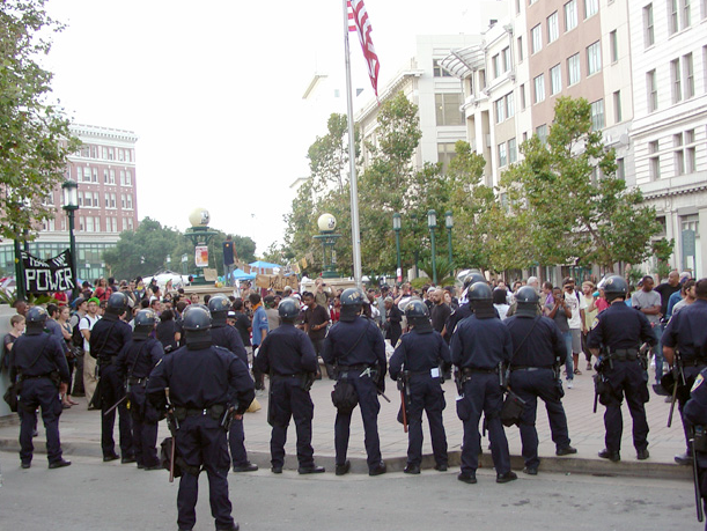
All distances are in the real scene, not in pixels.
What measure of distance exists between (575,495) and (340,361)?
9.21 feet

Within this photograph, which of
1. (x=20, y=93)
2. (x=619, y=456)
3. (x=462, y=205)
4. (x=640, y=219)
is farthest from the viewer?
(x=462, y=205)

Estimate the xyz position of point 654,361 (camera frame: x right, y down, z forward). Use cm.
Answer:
(550, 176, 1475)

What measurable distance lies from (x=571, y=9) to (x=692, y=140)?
13145 millimetres

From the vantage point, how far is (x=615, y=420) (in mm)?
8138

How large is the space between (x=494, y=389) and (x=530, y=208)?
103 ft

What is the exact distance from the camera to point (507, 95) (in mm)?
53043

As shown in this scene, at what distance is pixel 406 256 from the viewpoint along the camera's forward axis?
40861 millimetres

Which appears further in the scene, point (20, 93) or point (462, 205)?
point (462, 205)

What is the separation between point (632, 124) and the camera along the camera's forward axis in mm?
37696

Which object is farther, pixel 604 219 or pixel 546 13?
pixel 546 13

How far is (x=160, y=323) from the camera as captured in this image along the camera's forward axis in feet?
40.7

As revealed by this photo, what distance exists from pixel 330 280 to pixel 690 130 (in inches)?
727

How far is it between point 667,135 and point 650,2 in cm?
599

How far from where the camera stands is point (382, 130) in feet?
131

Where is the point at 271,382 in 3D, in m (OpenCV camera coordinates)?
(-0.94, 1.33, 9.16)

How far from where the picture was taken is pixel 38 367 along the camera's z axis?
9.83 m

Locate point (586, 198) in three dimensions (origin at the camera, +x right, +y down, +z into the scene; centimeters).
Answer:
(927, -268, 3215)

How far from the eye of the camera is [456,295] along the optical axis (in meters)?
19.9

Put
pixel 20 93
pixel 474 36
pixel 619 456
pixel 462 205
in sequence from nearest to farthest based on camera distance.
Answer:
pixel 619 456, pixel 20 93, pixel 462 205, pixel 474 36

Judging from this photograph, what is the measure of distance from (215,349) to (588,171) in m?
27.5

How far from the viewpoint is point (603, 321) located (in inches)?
330

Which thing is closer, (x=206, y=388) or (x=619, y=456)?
(x=206, y=388)
